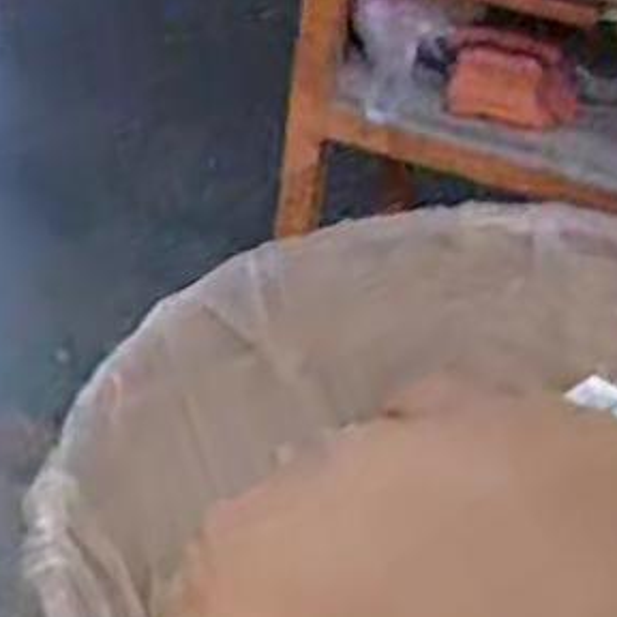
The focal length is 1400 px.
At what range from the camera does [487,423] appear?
118.0 cm

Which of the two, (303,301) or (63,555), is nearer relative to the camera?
(63,555)

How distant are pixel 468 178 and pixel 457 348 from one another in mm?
196

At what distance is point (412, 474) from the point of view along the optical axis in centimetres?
121.3

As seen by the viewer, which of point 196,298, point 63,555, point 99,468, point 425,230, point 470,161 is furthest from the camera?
point 470,161

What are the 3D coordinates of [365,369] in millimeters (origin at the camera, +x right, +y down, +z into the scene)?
(47, 50, 1167)

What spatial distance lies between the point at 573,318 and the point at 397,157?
23.4 centimetres

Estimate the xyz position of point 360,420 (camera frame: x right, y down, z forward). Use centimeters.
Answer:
(4.4, 9.4, 118.6)

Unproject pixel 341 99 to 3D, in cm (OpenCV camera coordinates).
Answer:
(3.1, -19.5, 130.3)

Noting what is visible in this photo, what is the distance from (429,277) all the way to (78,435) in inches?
15.09

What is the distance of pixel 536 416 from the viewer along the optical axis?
115.7 cm

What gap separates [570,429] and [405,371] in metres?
0.141

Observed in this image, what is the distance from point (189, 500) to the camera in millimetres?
988

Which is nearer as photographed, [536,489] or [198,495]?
[198,495]

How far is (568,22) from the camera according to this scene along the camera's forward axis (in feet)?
3.932

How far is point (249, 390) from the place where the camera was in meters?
1.053

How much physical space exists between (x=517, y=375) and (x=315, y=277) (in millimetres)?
184

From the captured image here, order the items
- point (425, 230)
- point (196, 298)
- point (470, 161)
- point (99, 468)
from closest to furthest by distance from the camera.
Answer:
1. point (99, 468)
2. point (196, 298)
3. point (425, 230)
4. point (470, 161)

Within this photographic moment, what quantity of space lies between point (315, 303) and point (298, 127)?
0.249 meters

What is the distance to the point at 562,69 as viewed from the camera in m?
1.209

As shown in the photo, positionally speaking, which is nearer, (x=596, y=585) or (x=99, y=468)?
(x=99, y=468)

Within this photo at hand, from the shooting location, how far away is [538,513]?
1.180 m

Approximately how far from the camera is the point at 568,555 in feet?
3.843
